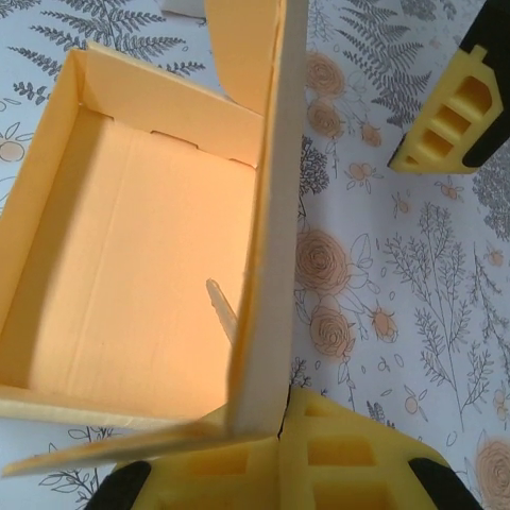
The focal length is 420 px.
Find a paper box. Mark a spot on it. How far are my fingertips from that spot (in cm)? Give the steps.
Where the fingertips would meet: pixel (278, 412), depth ≈ 9.3 cm
Paper box: pixel (155, 188), depth ≈ 20.3 cm
Ahead = object depth − fingertip depth = 20.3 − 9.3 = 11.0 cm
Right of the fingertips ≈ -5.9 cm
Down from the fingertips ≈ -6.8 cm
Straight-line distance = √(ahead² + right² + down²) = √(11.0² + (-5.9)² + (-6.8)²) = 14.2 cm
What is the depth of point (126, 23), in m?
0.240
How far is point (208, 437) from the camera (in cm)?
7.0
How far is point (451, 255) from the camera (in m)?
0.298
